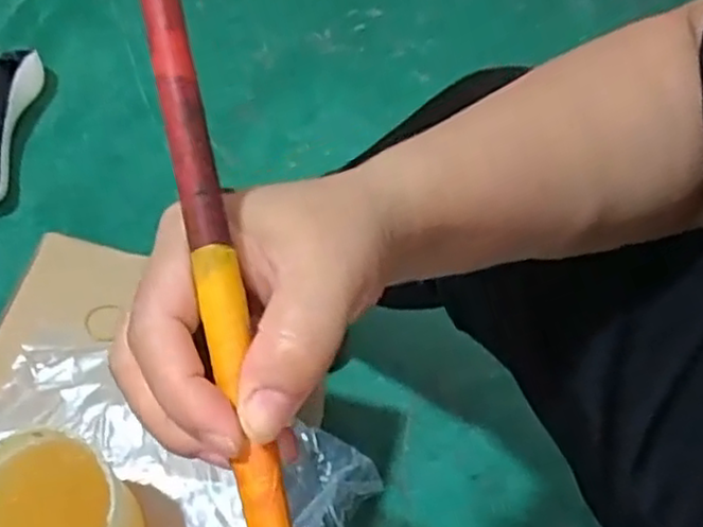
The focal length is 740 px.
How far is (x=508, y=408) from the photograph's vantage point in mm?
797

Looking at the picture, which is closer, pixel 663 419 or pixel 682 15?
pixel 682 15

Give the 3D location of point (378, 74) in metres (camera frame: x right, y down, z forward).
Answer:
(0.025, -0.250, 1.062)

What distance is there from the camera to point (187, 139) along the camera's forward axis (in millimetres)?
219

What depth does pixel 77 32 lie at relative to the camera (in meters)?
1.082

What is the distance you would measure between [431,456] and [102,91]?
661 millimetres

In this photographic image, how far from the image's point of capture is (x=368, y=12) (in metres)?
1.130

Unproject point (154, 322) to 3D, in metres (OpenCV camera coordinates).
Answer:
(-0.060, 0.018, 0.213)

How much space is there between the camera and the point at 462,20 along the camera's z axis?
1.150 meters

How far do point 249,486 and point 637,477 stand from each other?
0.951 ft

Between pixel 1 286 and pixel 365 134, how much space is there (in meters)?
0.504

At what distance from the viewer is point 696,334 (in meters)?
0.406

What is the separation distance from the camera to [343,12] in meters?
1.124

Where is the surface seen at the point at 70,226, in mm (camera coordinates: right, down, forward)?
(-365, -47, 914)

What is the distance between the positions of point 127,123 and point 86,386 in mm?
573

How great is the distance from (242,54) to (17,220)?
388mm

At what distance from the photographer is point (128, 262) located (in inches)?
22.85

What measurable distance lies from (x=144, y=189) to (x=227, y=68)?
0.657ft

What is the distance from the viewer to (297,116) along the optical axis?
998 mm
